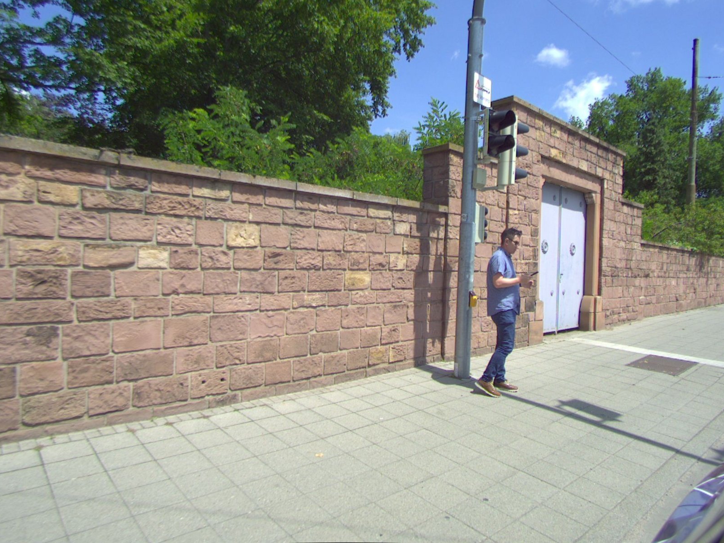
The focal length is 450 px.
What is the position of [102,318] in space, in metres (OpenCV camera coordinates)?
(-2.04, 0.35, 3.46)

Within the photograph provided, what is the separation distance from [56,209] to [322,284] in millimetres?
2543

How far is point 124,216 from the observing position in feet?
11.6

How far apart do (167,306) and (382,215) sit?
8.96 ft

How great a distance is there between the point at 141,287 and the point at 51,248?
27.4 inches

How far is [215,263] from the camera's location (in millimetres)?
4058

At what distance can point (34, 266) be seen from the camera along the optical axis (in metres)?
3.16

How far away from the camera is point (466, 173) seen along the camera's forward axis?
551 cm

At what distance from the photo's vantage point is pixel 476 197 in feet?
22.0

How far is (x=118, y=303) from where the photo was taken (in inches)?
140

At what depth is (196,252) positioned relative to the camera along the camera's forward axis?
12.9 feet

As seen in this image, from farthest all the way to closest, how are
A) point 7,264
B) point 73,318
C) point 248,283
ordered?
1. point 248,283
2. point 73,318
3. point 7,264

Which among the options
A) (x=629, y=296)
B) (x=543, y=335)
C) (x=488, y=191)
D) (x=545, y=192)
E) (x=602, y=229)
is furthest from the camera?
(x=629, y=296)

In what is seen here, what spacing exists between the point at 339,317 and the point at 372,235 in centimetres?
104

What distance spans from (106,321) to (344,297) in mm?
2444

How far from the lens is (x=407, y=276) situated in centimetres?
582

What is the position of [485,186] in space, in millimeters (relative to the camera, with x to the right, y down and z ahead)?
(1569, -1039, 5747)

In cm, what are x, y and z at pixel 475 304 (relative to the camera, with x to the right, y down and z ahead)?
(136, 38, 548)

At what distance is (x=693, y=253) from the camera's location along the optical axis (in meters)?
14.8

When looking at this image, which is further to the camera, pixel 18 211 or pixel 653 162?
pixel 653 162

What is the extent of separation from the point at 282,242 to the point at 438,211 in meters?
2.55

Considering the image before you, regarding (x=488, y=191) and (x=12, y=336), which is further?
(x=488, y=191)

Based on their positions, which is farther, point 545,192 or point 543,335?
point 545,192
